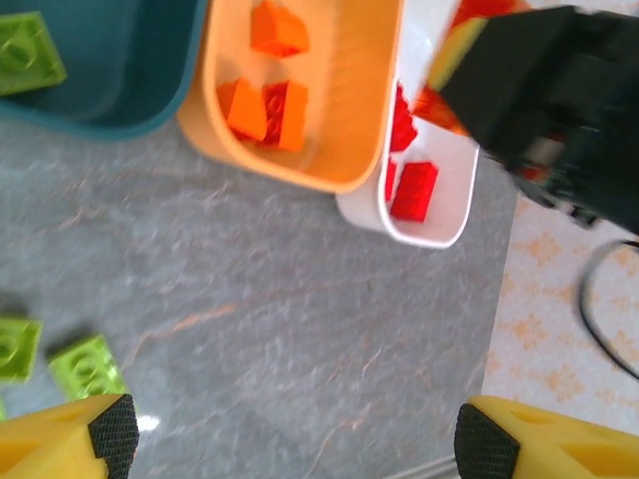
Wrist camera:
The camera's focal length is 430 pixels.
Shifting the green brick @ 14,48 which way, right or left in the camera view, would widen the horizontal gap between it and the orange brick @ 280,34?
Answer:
Left
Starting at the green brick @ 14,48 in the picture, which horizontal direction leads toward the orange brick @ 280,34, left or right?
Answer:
Right
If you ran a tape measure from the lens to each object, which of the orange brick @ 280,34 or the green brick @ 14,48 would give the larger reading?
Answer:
The orange brick
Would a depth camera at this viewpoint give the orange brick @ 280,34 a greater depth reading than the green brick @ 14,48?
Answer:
Yes
